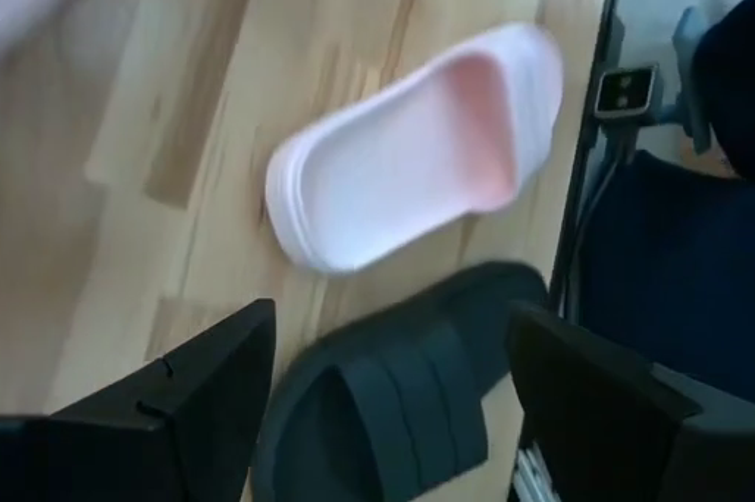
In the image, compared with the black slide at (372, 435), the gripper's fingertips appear higher.
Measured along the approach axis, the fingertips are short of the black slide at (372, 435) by 3.6 inches.
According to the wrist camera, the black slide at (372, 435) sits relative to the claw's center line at 4.5 inches down.
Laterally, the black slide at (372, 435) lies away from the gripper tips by 0.1 inches to the left.
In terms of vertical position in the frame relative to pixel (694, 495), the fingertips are further up.
